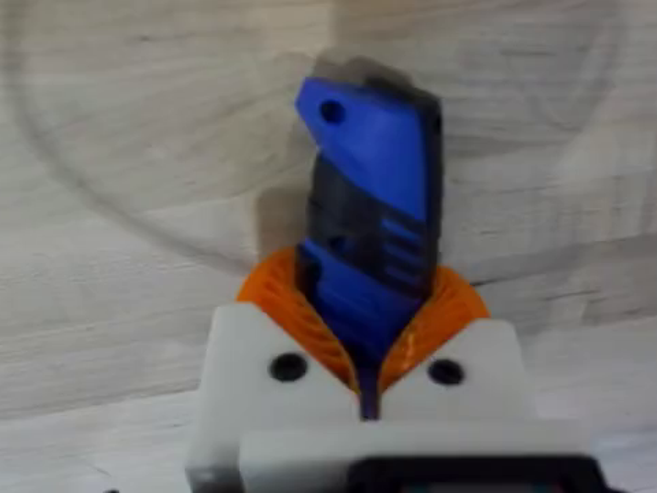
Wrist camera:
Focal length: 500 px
Looking at this photo, what's the depth of the screwdriver seen at x=370, y=206?
(A) 4.8cm
(B) 9.2cm
(C) 17.4cm
Answer: C
camera to pixel x=215, y=186 distance pls
(A) 32.5cm
(B) 18.6cm
Answer: B
So how far away from us is pixel x=273, y=288 in this picture?
(A) 6.2cm
(B) 10.8cm
(C) 3.6cm
(D) 18.7cm
Answer: D
